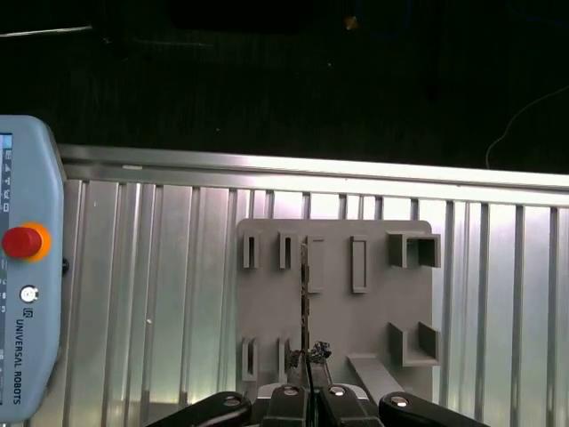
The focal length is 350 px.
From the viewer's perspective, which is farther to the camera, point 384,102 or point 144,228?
point 384,102

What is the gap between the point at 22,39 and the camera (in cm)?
116.3

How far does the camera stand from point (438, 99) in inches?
47.86

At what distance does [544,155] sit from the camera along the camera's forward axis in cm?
123.4

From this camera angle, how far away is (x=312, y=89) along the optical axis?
47.06 inches

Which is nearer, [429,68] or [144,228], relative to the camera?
[144,228]

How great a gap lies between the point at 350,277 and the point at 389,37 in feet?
3.714

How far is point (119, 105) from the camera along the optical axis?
116.8cm

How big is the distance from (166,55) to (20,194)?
100.5 centimetres

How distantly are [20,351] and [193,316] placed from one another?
0.162 metres

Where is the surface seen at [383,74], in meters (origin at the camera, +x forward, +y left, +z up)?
(1.209, -0.346, 0.497)

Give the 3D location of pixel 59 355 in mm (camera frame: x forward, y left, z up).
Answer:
(365, 235, -144)

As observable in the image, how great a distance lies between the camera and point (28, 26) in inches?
46.06

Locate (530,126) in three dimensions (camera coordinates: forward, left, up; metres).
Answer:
(1.234, -0.875, 0.324)

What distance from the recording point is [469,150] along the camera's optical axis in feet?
3.996

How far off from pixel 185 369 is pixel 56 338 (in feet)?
0.421

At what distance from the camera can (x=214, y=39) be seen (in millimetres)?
1190

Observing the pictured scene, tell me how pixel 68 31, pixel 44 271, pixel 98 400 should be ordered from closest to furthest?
pixel 44 271 < pixel 98 400 < pixel 68 31

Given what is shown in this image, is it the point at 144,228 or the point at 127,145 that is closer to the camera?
the point at 144,228

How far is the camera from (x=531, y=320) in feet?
1.256

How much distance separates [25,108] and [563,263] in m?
1.457

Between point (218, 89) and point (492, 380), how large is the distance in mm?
1102

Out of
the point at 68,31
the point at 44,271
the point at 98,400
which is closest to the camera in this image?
the point at 44,271
